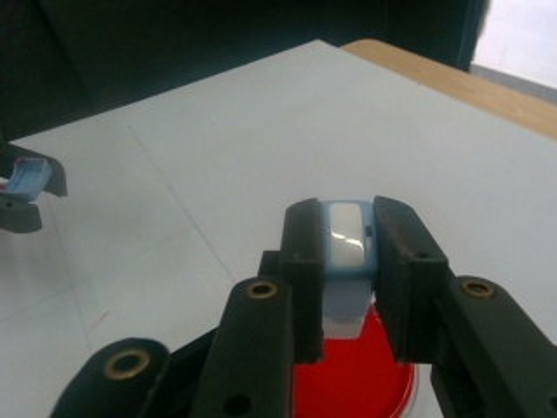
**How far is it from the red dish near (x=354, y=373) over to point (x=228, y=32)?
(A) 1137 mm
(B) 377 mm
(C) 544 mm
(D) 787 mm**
(A) 1137 mm

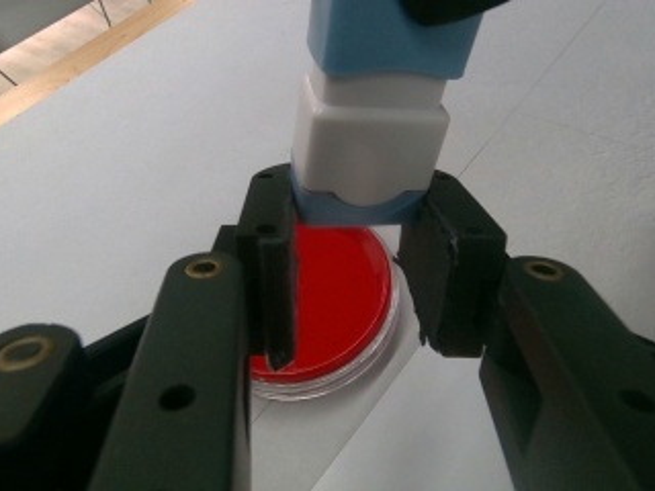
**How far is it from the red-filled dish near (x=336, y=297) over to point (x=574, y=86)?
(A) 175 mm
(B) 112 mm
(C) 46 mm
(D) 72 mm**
(A) 175 mm

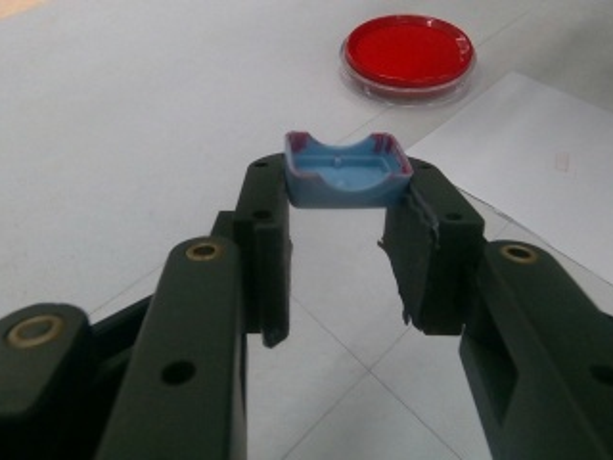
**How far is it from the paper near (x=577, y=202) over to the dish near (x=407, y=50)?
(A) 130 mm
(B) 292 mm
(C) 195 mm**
(A) 130 mm

